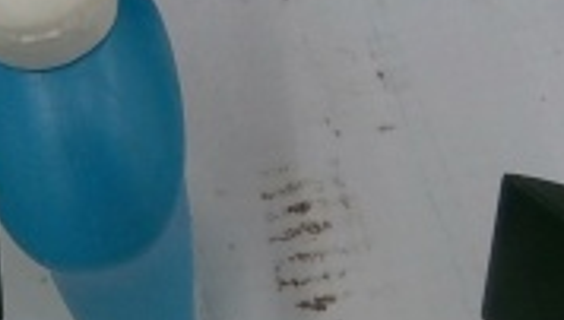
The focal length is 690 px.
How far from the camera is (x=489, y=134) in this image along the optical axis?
0.34 meters

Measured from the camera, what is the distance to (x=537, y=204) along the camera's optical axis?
0.317ft

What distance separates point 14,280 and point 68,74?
18.5cm

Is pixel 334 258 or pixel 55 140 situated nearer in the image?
pixel 55 140

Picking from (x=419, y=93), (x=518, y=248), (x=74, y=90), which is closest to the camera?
(x=518, y=248)

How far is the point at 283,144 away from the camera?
1.104 ft

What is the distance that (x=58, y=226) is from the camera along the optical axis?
14.5 cm

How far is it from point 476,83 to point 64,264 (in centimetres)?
26.1

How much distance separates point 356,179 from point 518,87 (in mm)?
98

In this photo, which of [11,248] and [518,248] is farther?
[11,248]

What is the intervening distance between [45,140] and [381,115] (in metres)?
0.23

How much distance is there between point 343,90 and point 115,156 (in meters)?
0.22

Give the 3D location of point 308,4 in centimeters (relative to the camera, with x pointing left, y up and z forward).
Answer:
(-1.3, 8.4, 38.1)

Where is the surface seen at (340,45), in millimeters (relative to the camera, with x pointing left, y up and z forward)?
(-29, 59, 368)

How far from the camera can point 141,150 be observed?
0.15 meters

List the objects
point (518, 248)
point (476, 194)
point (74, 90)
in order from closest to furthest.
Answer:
1. point (518, 248)
2. point (74, 90)
3. point (476, 194)

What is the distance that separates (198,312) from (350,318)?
8.0 cm

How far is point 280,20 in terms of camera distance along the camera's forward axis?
0.38 meters

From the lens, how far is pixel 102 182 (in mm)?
146

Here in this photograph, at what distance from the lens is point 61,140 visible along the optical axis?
0.14m

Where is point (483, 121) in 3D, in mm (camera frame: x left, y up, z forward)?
(-95, 18, 348)

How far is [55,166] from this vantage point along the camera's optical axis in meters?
0.14

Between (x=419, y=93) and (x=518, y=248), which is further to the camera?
(x=419, y=93)
